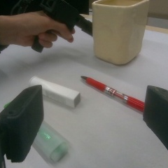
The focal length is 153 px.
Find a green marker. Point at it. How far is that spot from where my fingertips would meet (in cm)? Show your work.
Where the fingertips would meet: at (91, 92), depth ≈ 11.2 cm
Green marker: at (50, 142), depth ≈ 17.1 cm
Ahead = object depth - fingertip depth = 17.1 - 11.2 = 5.9 cm
Right of the fingertips ≈ -4.1 cm
Down from the fingertips ≈ 5.9 cm
Distance = sqrt(ahead^2 + right^2 + down^2) = sqrt(5.9^2 + (-4.1)^2 + 5.9^2) = 9.3 cm
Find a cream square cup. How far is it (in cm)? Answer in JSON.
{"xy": [119, 31], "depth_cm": 26.0}
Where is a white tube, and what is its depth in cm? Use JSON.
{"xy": [54, 92], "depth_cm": 23.6}
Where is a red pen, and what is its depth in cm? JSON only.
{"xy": [113, 92], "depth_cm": 23.6}
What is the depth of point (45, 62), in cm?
34.4
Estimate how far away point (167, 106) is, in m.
0.08
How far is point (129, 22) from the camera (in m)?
0.25
